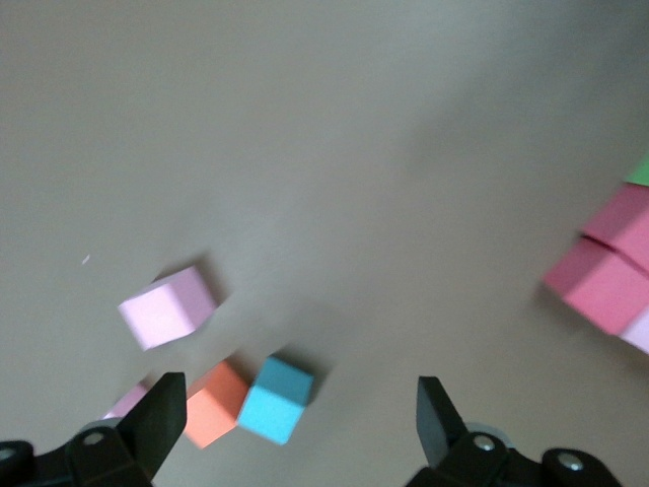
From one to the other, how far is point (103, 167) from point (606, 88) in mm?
522

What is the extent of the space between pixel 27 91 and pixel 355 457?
58.3 cm

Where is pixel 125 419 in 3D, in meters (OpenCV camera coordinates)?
(-0.061, 0.052, 0.117)

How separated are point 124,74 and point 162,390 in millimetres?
396

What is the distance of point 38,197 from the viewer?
18.34 inches

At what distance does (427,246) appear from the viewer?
0.421 meters

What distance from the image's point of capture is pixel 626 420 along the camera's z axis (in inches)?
17.55

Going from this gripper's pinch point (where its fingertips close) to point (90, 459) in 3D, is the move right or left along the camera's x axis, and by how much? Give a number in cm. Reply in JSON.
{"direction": "left", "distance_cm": 4.8}

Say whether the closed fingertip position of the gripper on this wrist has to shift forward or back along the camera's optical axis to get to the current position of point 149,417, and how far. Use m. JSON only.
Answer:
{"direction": "back", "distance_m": 0.045}

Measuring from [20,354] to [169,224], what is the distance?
1.008 ft

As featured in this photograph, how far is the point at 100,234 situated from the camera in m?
0.469

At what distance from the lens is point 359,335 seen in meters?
0.461

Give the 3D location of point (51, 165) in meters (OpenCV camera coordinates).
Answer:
(-0.321, -0.095, 0.452)

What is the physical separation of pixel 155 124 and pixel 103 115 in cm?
6.1

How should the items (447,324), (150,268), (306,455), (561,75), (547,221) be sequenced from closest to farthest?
(561,75)
(547,221)
(447,324)
(150,268)
(306,455)

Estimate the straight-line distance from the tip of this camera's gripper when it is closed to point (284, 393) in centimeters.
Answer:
30.2

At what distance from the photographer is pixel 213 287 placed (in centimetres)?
46.9

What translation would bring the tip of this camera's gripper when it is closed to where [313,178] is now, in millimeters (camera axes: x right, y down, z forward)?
(-4, -136, 252)

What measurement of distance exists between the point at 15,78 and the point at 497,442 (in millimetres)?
559

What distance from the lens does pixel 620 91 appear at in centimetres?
35.8

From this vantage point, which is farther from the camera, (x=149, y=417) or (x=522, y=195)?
(x=522, y=195)

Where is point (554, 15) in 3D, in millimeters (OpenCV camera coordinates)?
(203, -208, 348)

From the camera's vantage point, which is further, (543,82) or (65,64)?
(65,64)

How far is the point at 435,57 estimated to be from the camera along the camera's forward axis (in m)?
0.370

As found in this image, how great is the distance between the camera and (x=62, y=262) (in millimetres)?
487

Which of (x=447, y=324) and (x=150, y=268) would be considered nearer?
(x=447, y=324)

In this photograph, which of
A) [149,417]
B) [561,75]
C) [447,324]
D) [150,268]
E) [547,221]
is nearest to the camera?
[149,417]
